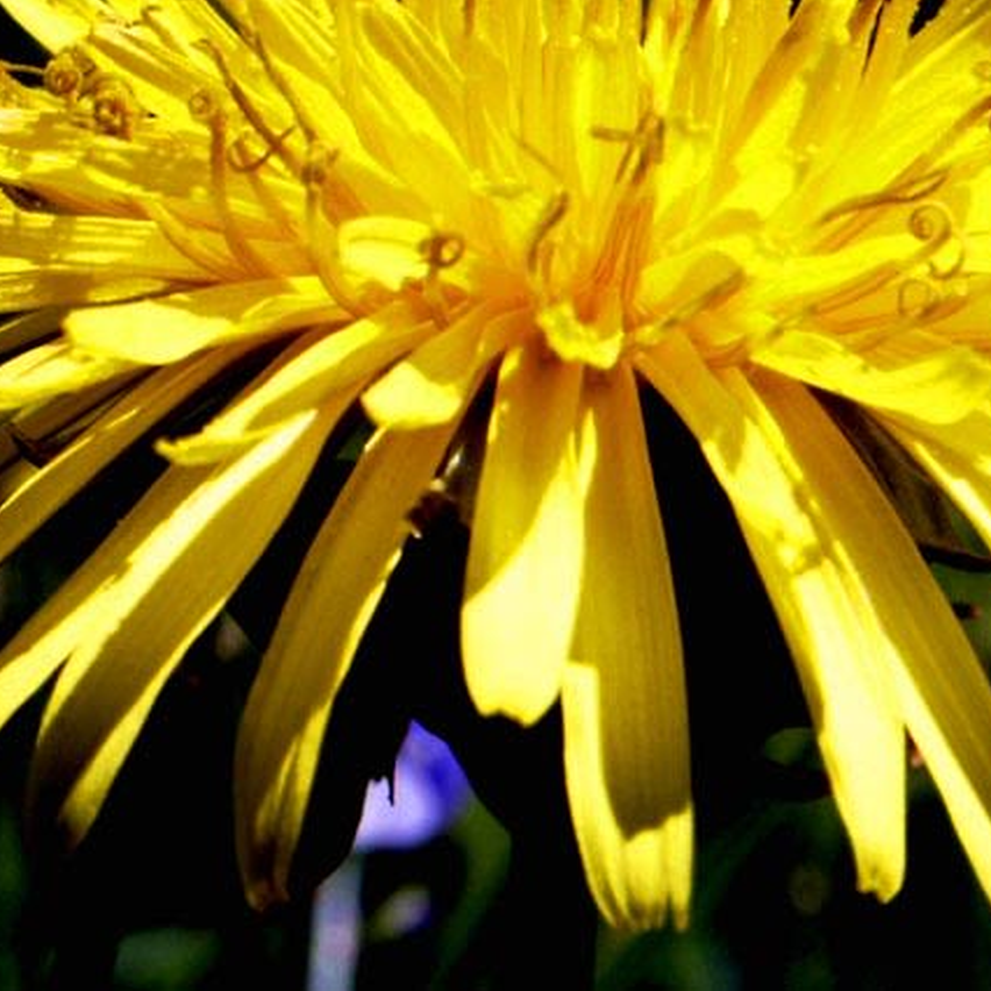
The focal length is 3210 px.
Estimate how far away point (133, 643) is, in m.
0.06
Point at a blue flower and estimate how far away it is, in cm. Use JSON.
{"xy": [412, 796], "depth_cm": 9.4}
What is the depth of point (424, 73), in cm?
6.8
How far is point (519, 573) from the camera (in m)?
0.06
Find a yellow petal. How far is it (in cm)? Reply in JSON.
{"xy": [629, 682], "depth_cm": 6.2}
